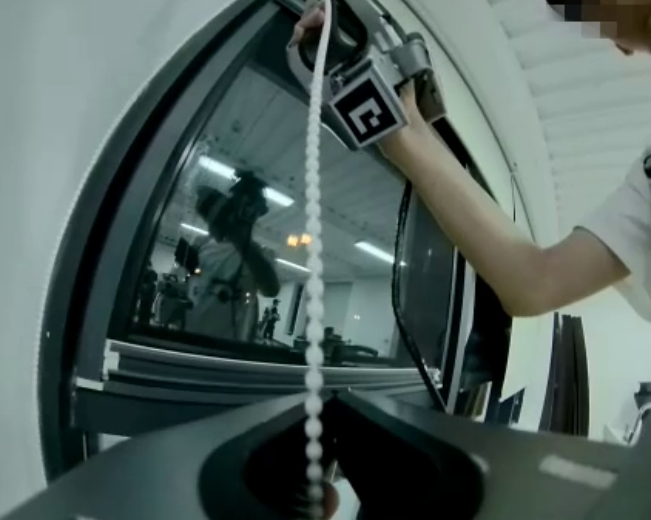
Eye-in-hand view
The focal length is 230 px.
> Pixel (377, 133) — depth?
192 mm
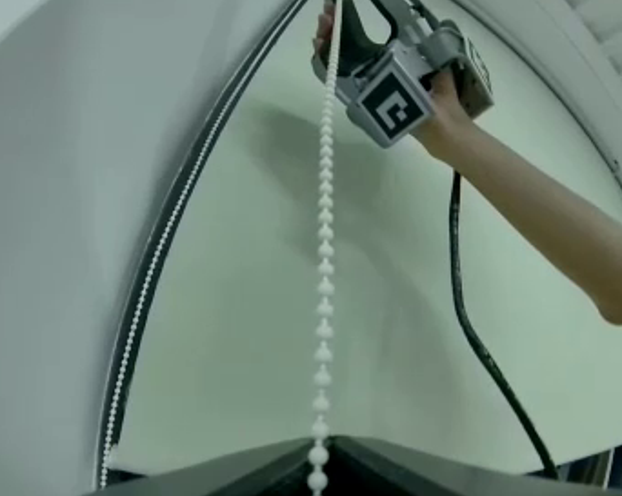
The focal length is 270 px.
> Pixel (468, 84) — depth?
258 mm
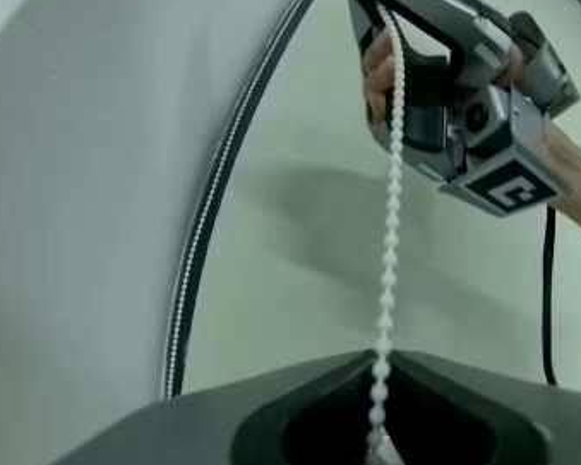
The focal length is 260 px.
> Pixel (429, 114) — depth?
146 mm
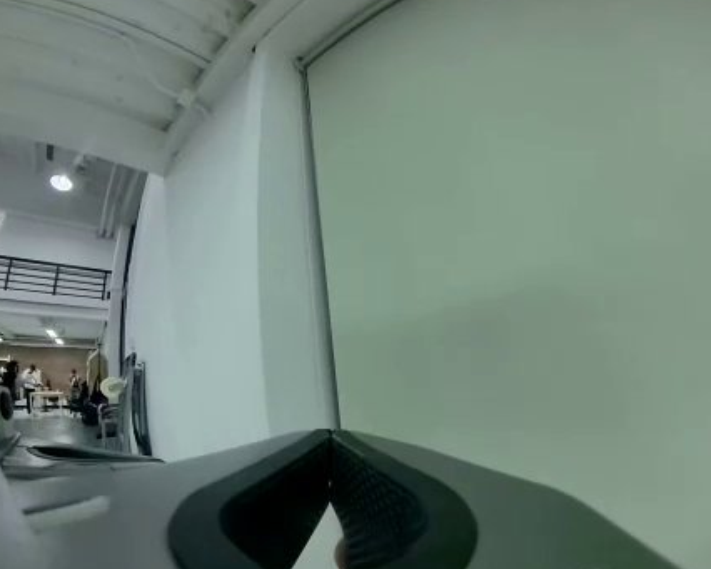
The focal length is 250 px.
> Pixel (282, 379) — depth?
467 mm
